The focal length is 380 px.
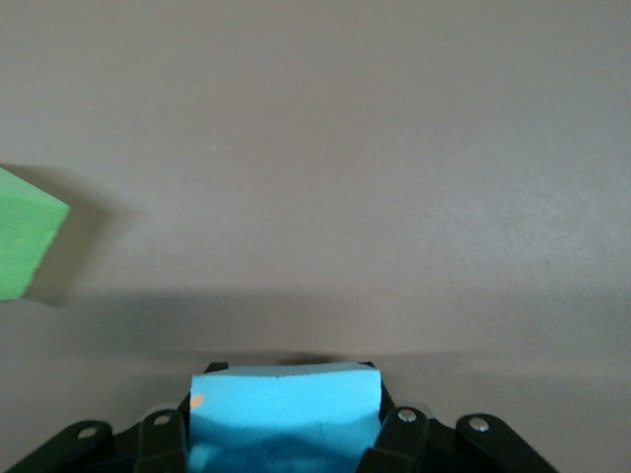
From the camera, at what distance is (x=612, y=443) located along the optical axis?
182mm

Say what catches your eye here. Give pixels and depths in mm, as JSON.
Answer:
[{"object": "blue block", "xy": [284, 410], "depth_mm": 113}, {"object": "green block", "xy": [25, 236], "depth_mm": 195}]

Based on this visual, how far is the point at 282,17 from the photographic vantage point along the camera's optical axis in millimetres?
211

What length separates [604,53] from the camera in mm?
196

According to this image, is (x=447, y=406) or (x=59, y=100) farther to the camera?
(x=59, y=100)

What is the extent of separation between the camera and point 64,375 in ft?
0.681

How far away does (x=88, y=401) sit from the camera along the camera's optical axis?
0.673ft

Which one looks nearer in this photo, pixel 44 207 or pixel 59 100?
pixel 44 207

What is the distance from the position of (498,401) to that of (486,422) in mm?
98

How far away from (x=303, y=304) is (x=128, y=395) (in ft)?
0.351

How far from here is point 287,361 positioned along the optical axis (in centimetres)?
19.8

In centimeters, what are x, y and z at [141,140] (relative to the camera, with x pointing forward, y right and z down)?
(21.3, -9.9, -5.5)

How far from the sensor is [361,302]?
197mm

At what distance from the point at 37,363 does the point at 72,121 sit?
0.450ft

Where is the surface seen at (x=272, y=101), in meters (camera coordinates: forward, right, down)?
(0.208, -0.025, -0.075)

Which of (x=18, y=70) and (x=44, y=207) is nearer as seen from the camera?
(x=44, y=207)

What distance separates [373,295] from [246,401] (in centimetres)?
9.9

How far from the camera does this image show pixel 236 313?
0.202 meters
